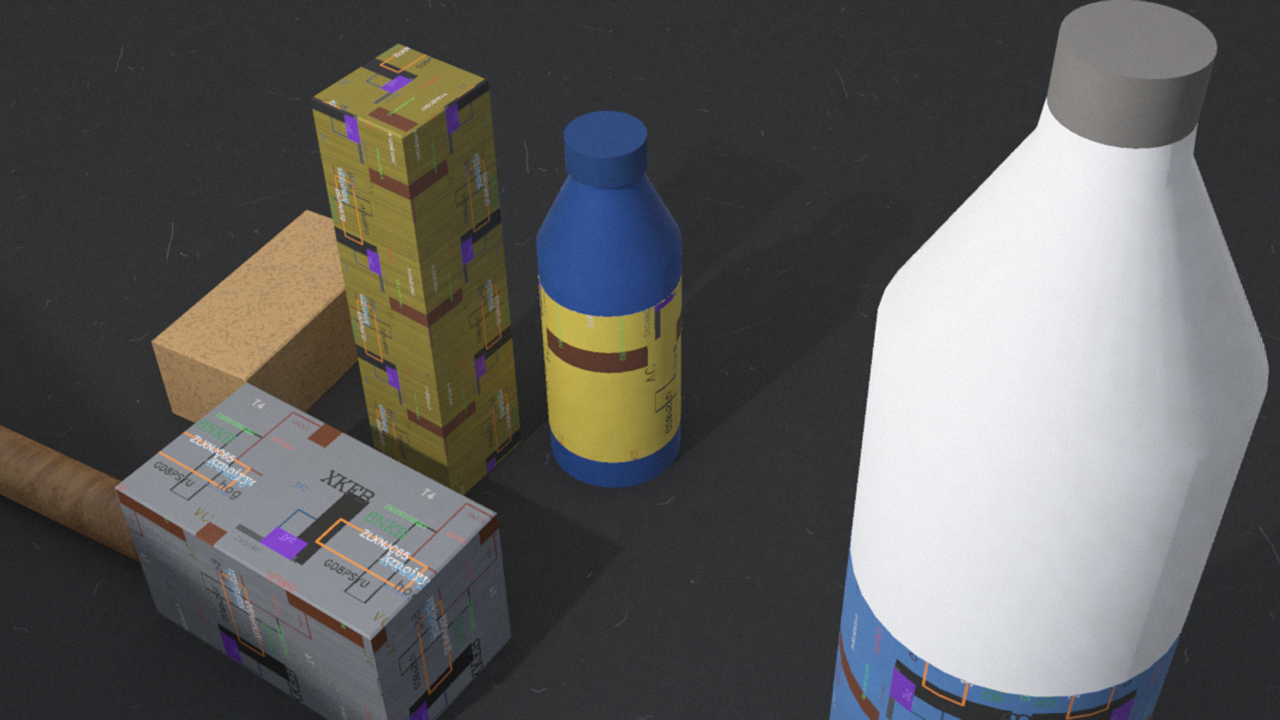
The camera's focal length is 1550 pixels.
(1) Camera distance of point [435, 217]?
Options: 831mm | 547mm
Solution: 547mm
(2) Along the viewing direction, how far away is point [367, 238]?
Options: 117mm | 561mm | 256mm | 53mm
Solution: 561mm
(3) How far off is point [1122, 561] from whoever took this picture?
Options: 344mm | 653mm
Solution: 344mm
